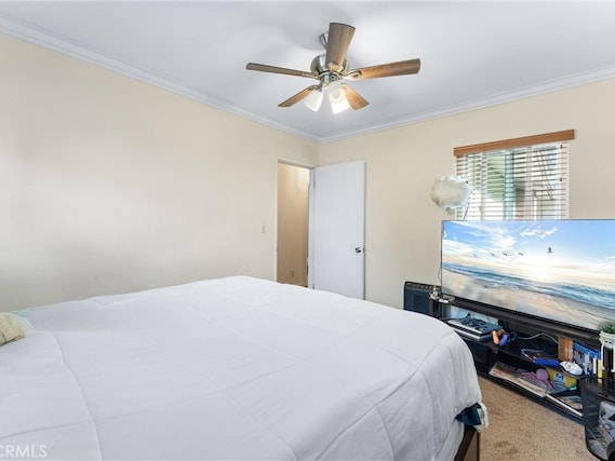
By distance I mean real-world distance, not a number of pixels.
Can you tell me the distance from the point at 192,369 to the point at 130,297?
3.60 ft

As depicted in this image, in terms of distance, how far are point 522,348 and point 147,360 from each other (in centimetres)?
266

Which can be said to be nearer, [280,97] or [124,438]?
[124,438]

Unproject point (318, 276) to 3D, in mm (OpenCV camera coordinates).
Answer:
(146, 685, 4277)

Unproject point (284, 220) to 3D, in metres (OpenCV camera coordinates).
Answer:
(-0.41, -0.17, 5.03)

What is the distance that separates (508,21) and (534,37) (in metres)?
0.32

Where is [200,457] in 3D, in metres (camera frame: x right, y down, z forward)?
(-0.22, 0.45, 0.57)

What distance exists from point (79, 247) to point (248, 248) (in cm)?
161

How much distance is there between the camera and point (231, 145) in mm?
3173

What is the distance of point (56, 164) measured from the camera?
2022 millimetres

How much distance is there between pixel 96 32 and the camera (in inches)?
75.8

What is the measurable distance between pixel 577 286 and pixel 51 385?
279 cm

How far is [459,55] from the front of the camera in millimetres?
2196

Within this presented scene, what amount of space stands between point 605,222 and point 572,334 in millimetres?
749

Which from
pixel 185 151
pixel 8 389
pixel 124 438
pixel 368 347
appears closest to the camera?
pixel 124 438

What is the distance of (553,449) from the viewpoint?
5.64 feet

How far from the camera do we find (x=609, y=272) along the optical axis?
189cm

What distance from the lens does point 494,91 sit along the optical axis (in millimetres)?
2744

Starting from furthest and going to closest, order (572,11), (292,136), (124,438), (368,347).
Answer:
(292,136)
(572,11)
(368,347)
(124,438)

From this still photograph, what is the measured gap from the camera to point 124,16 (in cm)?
178

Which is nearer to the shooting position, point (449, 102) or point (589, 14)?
point (589, 14)

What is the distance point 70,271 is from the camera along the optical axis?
2105 millimetres
